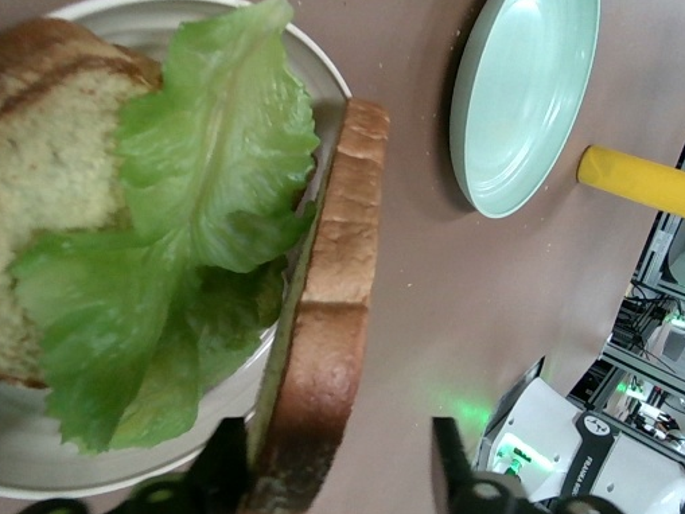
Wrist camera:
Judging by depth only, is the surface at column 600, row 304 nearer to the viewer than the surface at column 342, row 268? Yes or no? no
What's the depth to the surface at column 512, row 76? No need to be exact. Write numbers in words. thirty-eight centimetres
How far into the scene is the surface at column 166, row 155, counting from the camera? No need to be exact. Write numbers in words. sixteen centimetres
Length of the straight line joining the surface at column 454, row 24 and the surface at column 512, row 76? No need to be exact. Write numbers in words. nine centimetres
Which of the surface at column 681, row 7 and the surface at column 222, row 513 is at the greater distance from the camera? the surface at column 681, row 7
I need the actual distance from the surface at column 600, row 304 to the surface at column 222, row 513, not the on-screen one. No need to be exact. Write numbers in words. one hundred eleven centimetres
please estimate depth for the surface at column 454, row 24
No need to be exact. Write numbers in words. thirty-one centimetres
